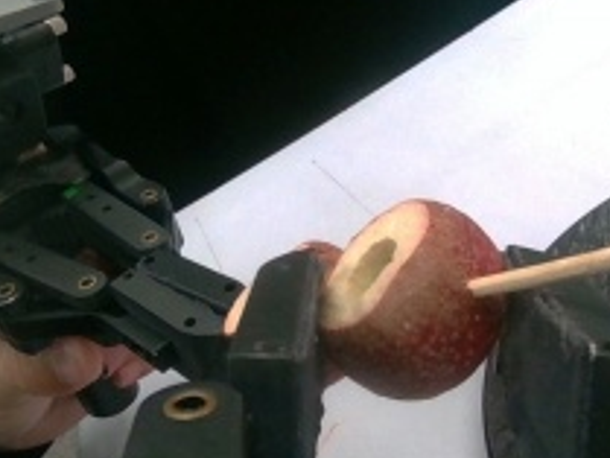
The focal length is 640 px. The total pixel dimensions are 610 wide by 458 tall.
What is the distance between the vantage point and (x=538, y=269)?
0.262ft

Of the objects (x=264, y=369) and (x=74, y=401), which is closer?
(x=264, y=369)

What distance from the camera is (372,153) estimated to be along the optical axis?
43.4 centimetres

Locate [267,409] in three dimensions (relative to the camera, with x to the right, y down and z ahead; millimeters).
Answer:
(-4, 20, 71)

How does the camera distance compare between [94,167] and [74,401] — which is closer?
[94,167]

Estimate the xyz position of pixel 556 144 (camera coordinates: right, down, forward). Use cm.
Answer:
(13.7, -4.6, 33.8)

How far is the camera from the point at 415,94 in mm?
473

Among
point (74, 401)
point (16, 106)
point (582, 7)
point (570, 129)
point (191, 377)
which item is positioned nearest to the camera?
point (191, 377)

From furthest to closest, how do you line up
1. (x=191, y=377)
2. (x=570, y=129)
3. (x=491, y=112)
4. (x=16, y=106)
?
1. (x=491, y=112)
2. (x=570, y=129)
3. (x=16, y=106)
4. (x=191, y=377)

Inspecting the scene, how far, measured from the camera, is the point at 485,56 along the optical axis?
1.528 ft

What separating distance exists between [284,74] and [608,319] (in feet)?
2.14

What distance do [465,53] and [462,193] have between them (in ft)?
0.62

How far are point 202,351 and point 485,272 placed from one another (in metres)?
0.08

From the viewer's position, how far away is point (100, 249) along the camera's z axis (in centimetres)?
19.2

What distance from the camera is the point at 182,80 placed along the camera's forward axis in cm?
67.7

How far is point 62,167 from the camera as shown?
20.5cm

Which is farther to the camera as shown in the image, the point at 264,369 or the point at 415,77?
the point at 415,77

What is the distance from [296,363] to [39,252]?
5.13 inches

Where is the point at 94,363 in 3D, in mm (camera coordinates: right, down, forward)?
(-62, 40, 193)

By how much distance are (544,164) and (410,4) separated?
43.1cm

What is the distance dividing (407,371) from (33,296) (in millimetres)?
123

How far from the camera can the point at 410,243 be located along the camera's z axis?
85 millimetres

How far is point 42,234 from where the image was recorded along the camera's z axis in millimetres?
196
